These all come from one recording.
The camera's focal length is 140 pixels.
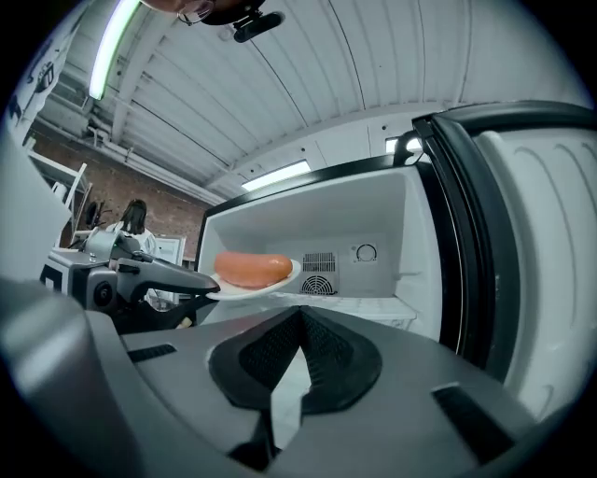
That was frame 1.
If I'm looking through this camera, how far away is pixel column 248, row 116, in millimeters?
1348 millimetres.

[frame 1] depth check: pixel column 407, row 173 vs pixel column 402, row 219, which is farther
Pixel column 402, row 219.

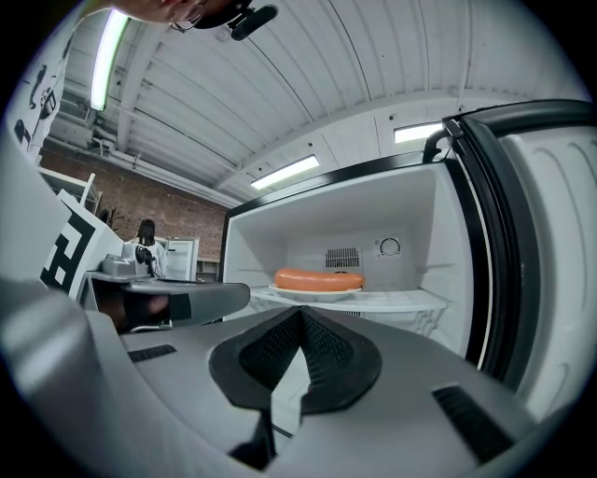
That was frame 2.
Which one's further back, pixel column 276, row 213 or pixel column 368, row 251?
Pixel column 368, row 251.

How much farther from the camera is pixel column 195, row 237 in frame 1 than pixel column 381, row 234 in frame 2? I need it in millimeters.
2136 millimetres.

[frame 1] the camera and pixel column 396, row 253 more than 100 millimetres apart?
Yep.

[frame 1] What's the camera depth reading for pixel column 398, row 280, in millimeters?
201 millimetres.

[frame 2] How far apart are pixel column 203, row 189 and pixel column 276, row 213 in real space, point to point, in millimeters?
2749 millimetres.

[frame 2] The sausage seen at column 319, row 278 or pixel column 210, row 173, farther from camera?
Pixel column 210, row 173.

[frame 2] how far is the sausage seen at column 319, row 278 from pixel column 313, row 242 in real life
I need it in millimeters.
176 millimetres.

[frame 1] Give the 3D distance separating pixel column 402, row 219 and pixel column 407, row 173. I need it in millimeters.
64 millimetres.

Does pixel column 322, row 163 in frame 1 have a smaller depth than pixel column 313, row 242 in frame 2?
Nope.

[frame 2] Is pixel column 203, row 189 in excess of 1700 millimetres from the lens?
Yep.

